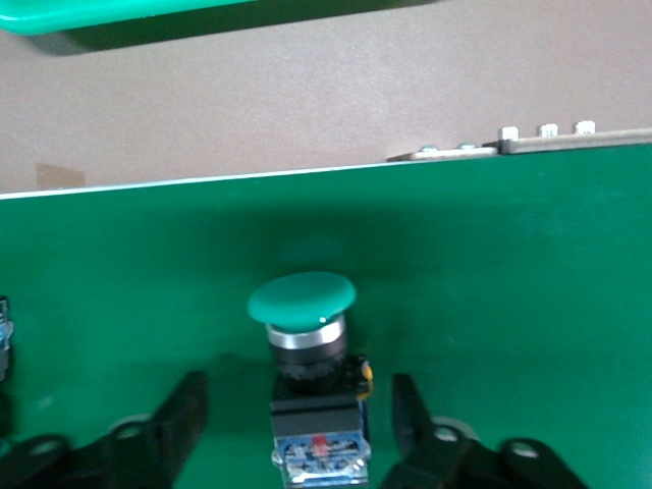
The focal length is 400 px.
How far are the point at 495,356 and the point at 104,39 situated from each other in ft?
0.82

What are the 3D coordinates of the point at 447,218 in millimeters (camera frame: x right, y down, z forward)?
(45, -11, 150)

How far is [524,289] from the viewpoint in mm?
155

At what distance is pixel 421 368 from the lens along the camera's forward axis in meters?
0.16

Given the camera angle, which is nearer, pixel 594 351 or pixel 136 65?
pixel 594 351

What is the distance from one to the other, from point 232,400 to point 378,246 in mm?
92

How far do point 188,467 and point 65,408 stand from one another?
62 mm

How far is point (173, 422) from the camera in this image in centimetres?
12.1

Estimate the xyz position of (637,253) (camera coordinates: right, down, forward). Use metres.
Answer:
(0.119, 0.003, 0.150)

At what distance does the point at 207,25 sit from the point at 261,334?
0.533ft

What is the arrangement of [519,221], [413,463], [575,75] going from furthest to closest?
[575,75] > [519,221] > [413,463]

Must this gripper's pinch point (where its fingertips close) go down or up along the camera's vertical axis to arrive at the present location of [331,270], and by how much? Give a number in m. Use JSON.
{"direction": "up", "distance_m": 0.050}

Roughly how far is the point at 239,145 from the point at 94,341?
12.1 centimetres

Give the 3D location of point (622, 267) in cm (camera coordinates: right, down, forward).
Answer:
(11.4, 0.8, 15.2)

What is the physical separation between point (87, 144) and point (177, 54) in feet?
0.24

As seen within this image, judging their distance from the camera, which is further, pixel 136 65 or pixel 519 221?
pixel 136 65

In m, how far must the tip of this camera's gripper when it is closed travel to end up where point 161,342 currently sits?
0.06

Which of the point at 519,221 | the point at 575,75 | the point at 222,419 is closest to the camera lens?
the point at 519,221

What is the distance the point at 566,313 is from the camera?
0.16 meters

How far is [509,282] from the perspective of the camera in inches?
6.08

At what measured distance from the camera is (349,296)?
0.489 feet

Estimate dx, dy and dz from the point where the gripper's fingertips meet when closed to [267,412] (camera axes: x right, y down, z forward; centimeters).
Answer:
(-1.6, 1.2, 0.7)

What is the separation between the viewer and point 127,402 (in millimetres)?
174

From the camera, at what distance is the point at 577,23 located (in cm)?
19.5

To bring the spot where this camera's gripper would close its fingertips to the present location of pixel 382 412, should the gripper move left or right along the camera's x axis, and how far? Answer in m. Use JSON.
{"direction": "right", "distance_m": 0.034}

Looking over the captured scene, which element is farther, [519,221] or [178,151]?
[178,151]

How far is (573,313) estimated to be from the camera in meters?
0.16
